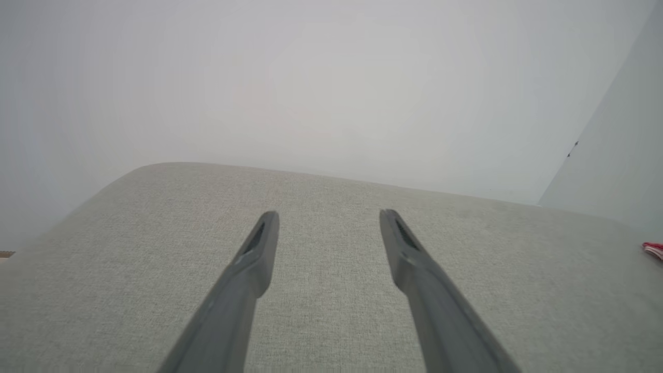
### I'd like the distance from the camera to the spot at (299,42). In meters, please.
Its depth is about 0.52 m.

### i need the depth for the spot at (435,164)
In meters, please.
0.68 m from the camera.

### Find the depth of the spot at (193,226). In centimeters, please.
I'd estimate 31 cm.

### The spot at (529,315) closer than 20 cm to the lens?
Nope

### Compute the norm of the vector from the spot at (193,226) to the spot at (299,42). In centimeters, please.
It's about 41 cm.

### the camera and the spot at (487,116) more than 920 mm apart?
Nope

